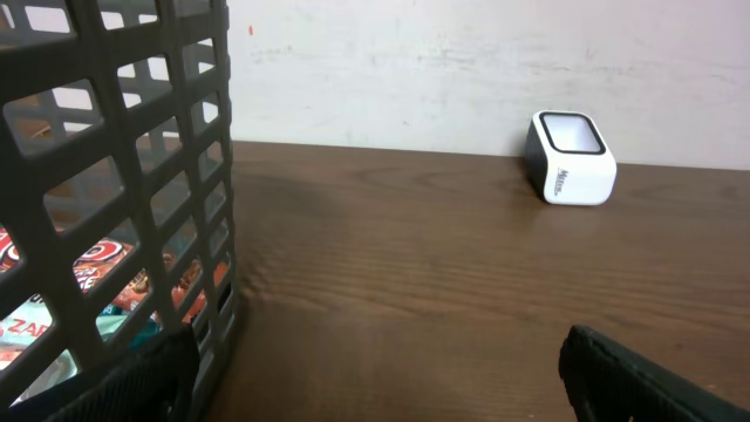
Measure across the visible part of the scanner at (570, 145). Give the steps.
True span ≈ 12.3 cm
Edges: (568, 204), (572, 112)
Apparent span = √((572 - 568)² + (204 - 112)²) = 92 px
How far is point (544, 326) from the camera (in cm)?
31.0
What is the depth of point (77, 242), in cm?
11.0
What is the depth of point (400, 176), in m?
0.510
